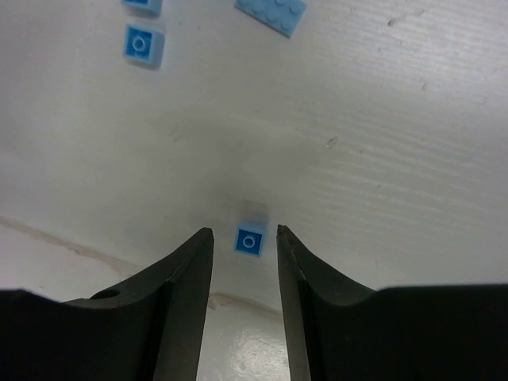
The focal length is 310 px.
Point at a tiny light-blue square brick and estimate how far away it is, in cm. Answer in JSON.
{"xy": [251, 232], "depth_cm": 17.4}
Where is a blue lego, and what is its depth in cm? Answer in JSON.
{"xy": [144, 48], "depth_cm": 15.7}
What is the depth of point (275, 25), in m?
0.15
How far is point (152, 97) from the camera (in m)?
0.17
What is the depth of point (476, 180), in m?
0.15
